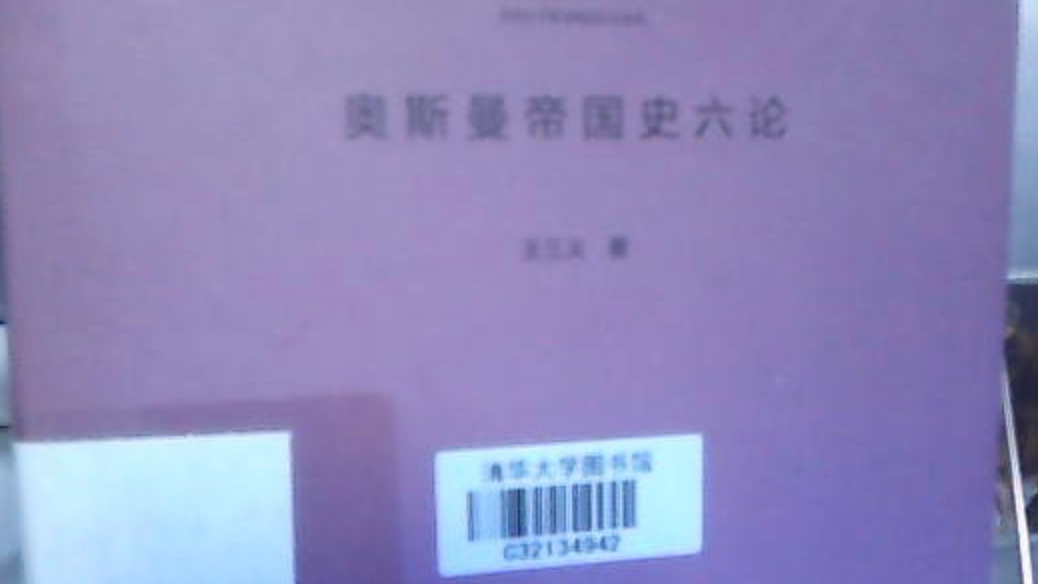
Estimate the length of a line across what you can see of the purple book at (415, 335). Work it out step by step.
Real span ≈ 14.8 cm
Edge pixels: (11, 335), (1001, 335)
Span in the image = 1001 - 11 = 990 px
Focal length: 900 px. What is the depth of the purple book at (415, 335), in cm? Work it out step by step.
Distance from the camera = focal length * real span / span in the image = 900 * 14.8 / 990 = 13.5 cm
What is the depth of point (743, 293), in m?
0.135
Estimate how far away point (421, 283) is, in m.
0.125
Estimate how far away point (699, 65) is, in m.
0.127
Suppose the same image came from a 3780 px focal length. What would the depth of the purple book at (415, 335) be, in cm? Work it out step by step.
Distance from the camera = focal length * real span / span in the image = 3780 * 14.8 / 990 = 56.5 cm
